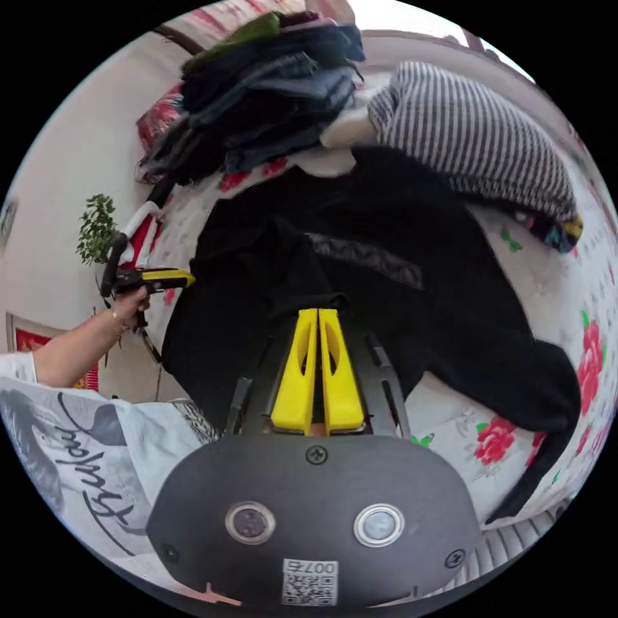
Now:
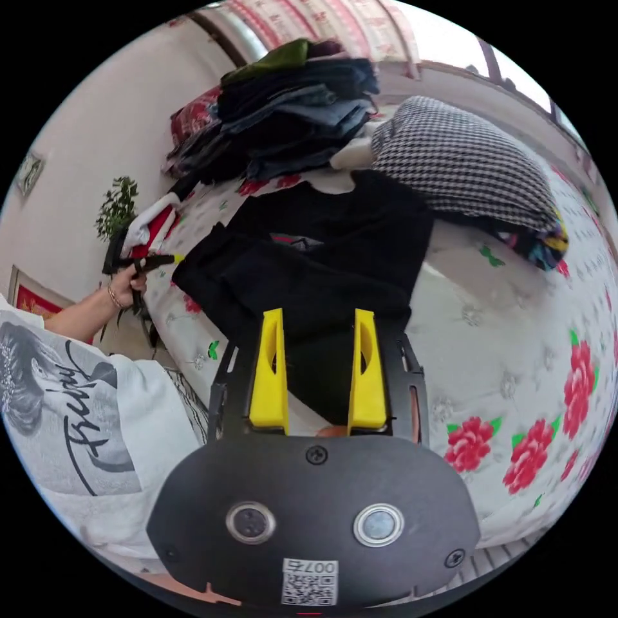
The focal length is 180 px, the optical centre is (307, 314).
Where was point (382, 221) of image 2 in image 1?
[400, 207]
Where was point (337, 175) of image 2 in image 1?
[330, 154]
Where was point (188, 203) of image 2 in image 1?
[168, 208]
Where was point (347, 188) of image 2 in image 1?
[346, 168]
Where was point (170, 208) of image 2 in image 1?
[150, 217]
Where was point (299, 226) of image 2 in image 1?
[299, 218]
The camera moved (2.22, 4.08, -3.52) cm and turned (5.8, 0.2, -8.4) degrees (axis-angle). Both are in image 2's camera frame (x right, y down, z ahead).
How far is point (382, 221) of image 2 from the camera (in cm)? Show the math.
Same point in image 1: (400, 207)
Lens distortion: too large to triangulate
Depth ≈ 23.4 cm
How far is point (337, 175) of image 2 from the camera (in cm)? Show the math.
Same point in image 1: (330, 154)
Lens distortion: too large to triangulate
Depth ≈ 37.9 cm
